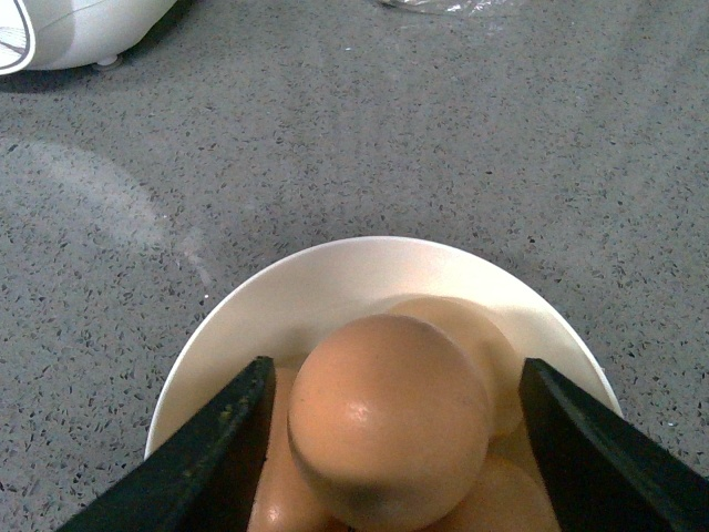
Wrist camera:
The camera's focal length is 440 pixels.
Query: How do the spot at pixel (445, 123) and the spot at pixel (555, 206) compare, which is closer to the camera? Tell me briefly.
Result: The spot at pixel (555, 206), by the look of it.
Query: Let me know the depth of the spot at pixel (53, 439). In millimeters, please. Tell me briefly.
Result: It's roughly 154 mm from the lens.
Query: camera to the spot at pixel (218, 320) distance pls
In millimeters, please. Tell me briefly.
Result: I'd estimate 125 mm.
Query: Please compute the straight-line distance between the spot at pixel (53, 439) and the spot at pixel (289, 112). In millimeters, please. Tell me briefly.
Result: Straight line: 186 mm.
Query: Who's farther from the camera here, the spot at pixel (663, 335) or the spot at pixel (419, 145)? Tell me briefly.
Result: The spot at pixel (419, 145) is more distant.
